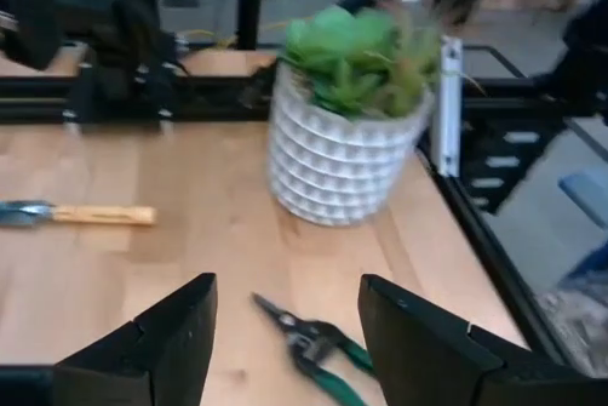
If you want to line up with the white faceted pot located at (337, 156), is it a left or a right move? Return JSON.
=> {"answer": "right"}
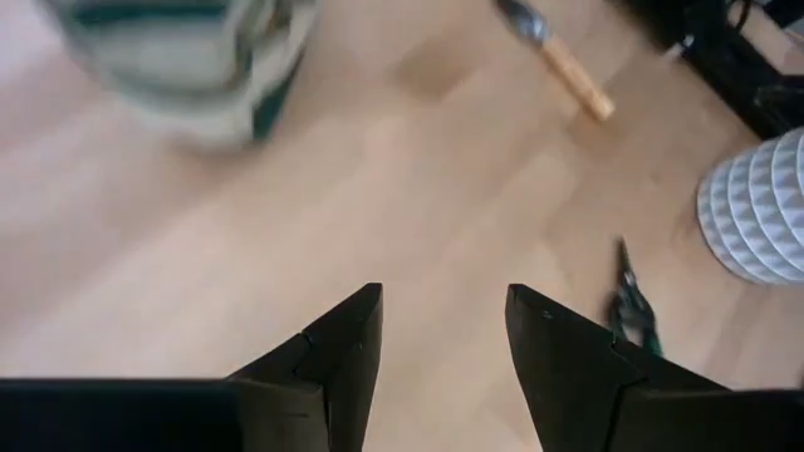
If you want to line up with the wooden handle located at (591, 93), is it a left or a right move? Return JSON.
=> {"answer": "right"}
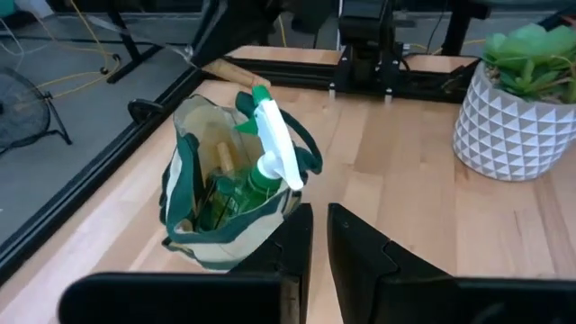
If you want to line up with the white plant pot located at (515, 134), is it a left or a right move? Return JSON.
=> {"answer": "right"}
